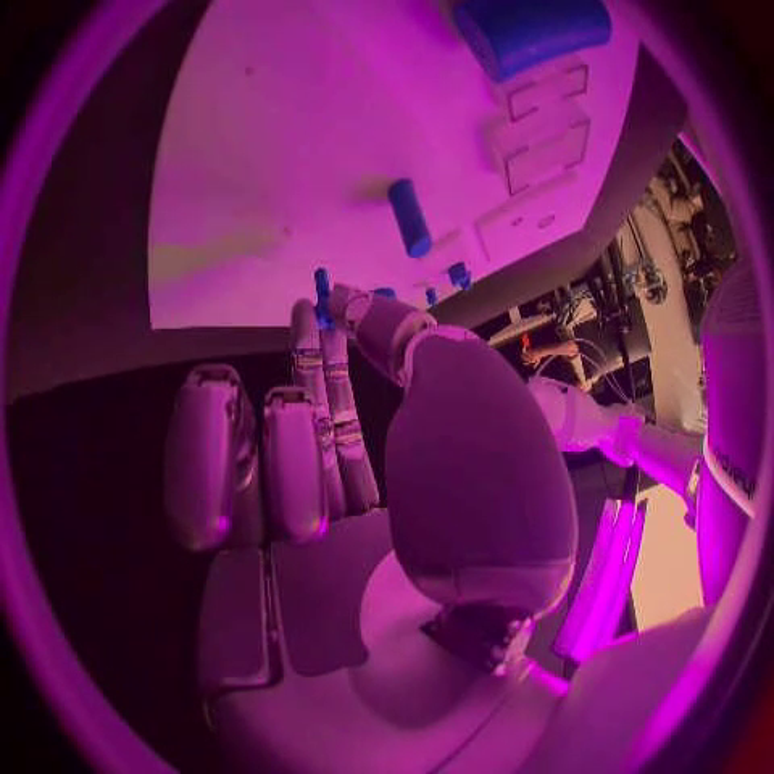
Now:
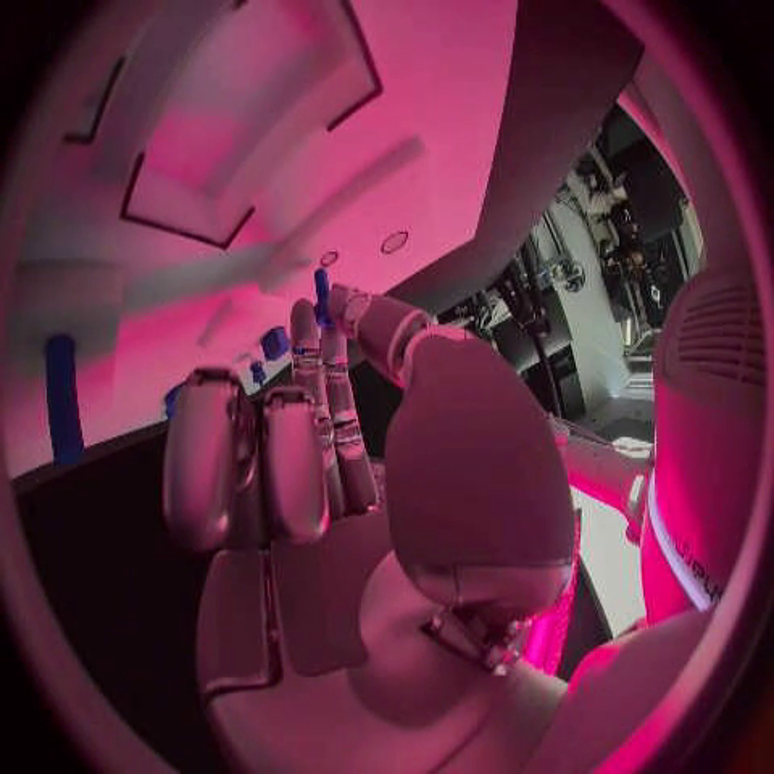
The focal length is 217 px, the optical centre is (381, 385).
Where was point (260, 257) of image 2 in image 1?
[492, 206]
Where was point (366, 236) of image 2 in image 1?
[537, 213]
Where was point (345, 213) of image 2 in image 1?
[537, 197]
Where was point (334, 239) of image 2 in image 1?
[525, 210]
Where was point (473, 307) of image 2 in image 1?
[555, 303]
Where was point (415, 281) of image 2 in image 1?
[537, 257]
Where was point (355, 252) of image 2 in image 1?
[528, 221]
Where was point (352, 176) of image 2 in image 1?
[548, 180]
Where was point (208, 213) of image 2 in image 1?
[519, 175]
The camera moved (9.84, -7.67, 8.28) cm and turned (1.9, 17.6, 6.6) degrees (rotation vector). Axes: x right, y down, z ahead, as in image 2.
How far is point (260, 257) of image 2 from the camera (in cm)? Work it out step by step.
Same point in image 1: (492, 206)
Lens distortion: too large to triangulate
Depth: about 9.9 cm
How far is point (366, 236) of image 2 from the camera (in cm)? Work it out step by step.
Same point in image 1: (537, 213)
Lens distortion: too large to triangulate
Depth: about 12.7 cm
